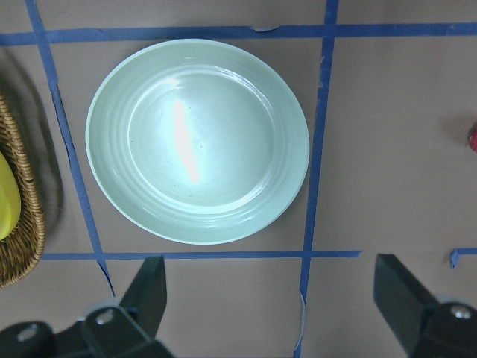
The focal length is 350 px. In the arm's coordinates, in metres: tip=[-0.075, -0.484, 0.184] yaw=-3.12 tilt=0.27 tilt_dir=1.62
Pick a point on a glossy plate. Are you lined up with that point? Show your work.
Glossy plate: pixel (197, 142)
Going straight down, the gripper lands at: (258, 130)
Offset right in the picture ≈ -0.056 m
Offset up in the picture ≈ -0.010 m
Picture right, in the arm's axes = (cos(yaw), sin(yaw)) = (cos(-3.12), sin(-3.12)) = (-1.000, -0.022)
Picture up, in the arm's axes = (-sin(yaw), cos(yaw)) = (0.022, -1.000)
Move = offset right × picture right + offset up × picture up = -0.056 × (-1.000, -0.022) + (-0.010) × (0.022, -1.000) = (0.056, 0.011) m
Target = tip + move = (-0.075, -0.484) + (0.056, 0.011) = (-0.019, -0.473) m
Distance to move = √(0.056² + 0.011²) = 0.057 m
Lined up (within 0.02 m)? 0.057 ≥ 0.02, so no
